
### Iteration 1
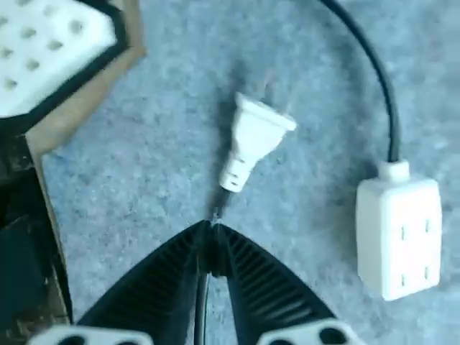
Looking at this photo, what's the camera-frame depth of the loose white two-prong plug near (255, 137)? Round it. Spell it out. thirteen centimetres
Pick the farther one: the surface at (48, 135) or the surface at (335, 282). the surface at (335, 282)
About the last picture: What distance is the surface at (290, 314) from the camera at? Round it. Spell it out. eight centimetres

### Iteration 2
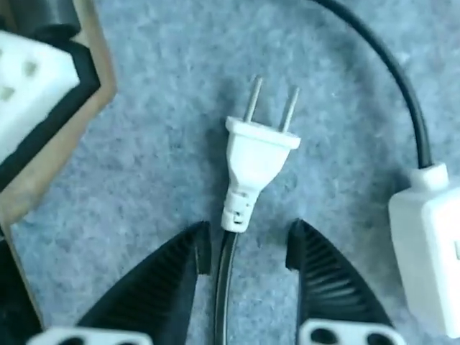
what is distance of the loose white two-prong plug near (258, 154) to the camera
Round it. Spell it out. eleven centimetres
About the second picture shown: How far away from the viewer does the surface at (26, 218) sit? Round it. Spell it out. eleven centimetres
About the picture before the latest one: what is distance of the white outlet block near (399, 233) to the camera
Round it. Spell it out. thirteen centimetres
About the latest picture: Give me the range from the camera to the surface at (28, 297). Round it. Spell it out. twelve centimetres
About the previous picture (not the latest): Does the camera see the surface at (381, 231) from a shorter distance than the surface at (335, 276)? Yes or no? yes
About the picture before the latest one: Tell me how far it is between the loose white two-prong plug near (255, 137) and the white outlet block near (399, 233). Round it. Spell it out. seven centimetres
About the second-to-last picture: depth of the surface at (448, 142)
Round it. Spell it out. fourteen centimetres
